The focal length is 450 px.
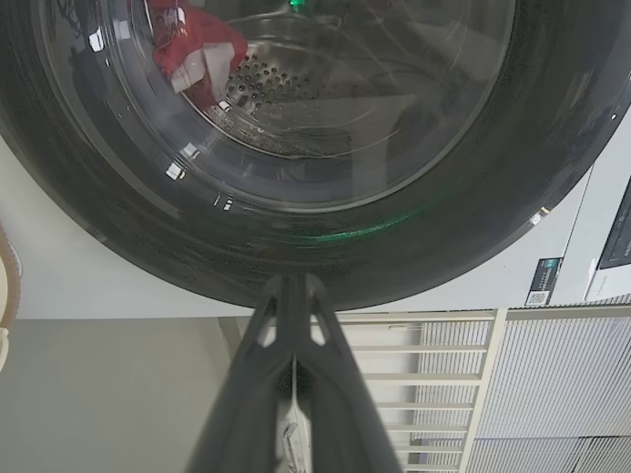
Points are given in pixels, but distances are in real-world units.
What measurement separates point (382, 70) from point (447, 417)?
1.765 metres

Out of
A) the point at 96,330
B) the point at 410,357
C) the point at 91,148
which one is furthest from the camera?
the point at 410,357

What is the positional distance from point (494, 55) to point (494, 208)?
120mm

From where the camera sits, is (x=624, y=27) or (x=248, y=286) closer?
(x=624, y=27)

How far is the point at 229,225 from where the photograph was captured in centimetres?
39.5

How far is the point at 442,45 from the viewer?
35.3cm

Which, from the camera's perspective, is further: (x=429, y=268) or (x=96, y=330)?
(x=96, y=330)

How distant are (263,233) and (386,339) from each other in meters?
1.396

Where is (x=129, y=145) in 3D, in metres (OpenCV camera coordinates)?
(-0.153, -0.076, 0.355)

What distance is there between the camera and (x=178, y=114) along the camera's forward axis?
395mm

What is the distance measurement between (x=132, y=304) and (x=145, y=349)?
2.035ft

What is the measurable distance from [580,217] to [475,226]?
127 mm

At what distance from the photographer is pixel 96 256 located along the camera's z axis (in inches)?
17.96

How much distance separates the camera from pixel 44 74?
0.311 m

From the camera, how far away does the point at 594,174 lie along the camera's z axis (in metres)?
0.399

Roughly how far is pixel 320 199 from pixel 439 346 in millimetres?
1405

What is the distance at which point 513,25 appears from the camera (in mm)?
317

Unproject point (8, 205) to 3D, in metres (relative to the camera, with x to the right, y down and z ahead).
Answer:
(-0.305, -0.031, 0.420)

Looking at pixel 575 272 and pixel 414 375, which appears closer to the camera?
pixel 575 272

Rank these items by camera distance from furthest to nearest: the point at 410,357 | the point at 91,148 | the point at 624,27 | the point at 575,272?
the point at 410,357 > the point at 575,272 > the point at 91,148 > the point at 624,27

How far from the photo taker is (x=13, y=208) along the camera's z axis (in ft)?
1.387

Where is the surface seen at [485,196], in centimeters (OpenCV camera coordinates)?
(13.8, -3.2, 36.5)

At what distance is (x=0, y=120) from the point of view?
1.083ft
